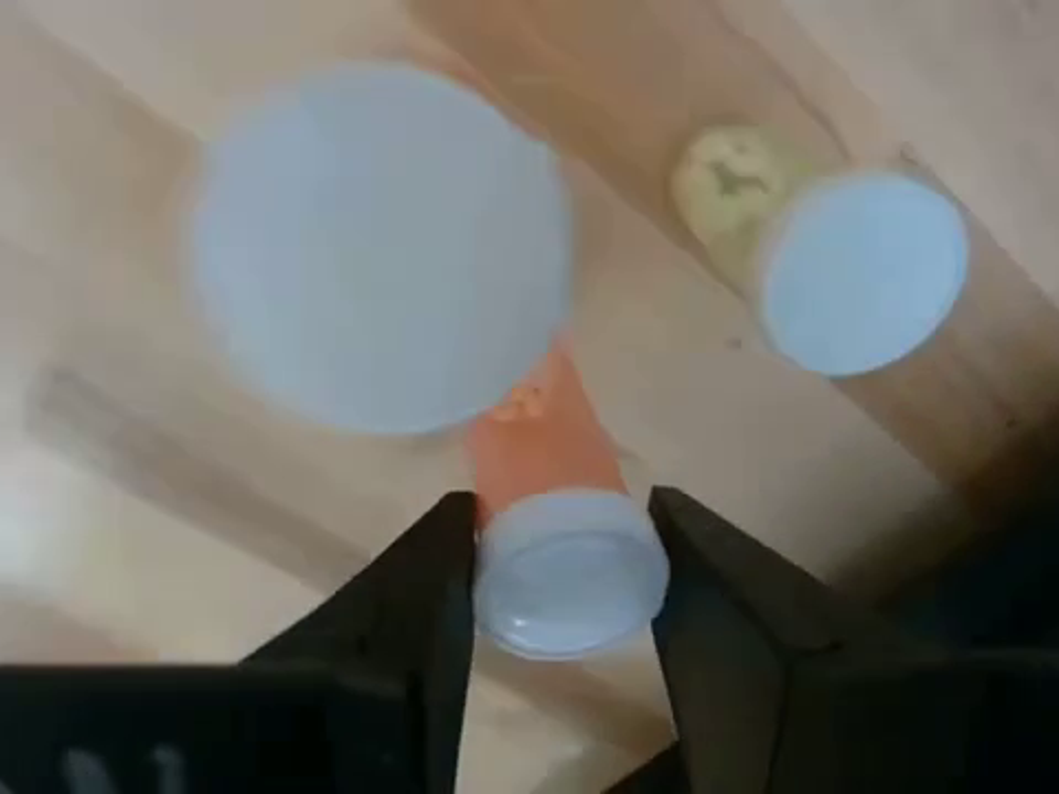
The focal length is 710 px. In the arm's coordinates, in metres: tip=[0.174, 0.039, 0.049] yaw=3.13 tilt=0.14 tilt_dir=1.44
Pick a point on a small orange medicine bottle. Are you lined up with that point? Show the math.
Small orange medicine bottle: at (532, 431)
Where the gripper would land: (553, 521)
Gap right in the picture ≈ -0.003 m
Gap up in the picture ≈ 0.014 m
Picture right, in the arm's axes = (cos(yaw), sin(yaw)) = (cos(3.13), sin(3.13)) = (-1.000, 0.012)
Picture up, in the arm's axes = (-sin(yaw), cos(yaw)) = (-0.012, -1.000)
Move = gap right × picture right + gap up × picture up = -0.003 × (-1.000, 0.012) + 0.014 × (-0.012, -1.000) = (0.003, -0.014) m
Goal = tip + move = (0.174, 0.039) + (0.003, -0.014) = (0.177, 0.025) m
Distance to move = √(0.003² + (-0.014)²) = 0.014 m
Lined up (within 0.02 m)? 0.014 < 0.02, so yes
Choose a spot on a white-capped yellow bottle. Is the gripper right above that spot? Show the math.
White-capped yellow bottle: at (857, 270)
Where the gripper would land: (553, 521)
Gap right in the picture ≈ 0.038 m
Gap up in the picture ≈ 0.039 m
Picture right, in the arm's axes = (cos(yaw), sin(yaw)) = (cos(3.13), sin(3.13)) = (-1.000, 0.012)
Picture up, in the arm's axes = (-sin(yaw), cos(yaw)) = (-0.012, -1.000)
Move = gap right × picture right + gap up × picture up = 0.038 × (-1.000, 0.012) + 0.039 × (-0.012, -1.000) = (-0.038, -0.039) m
Goal = tip + move = (0.174, 0.039) + (-0.038, -0.039) = (0.136, 0.000) m
Distance to move = √((-0.038)² + (-0.039)²) = 0.054 m
Lined up (within 0.02 m)? 0.054 ≥ 0.02, so no
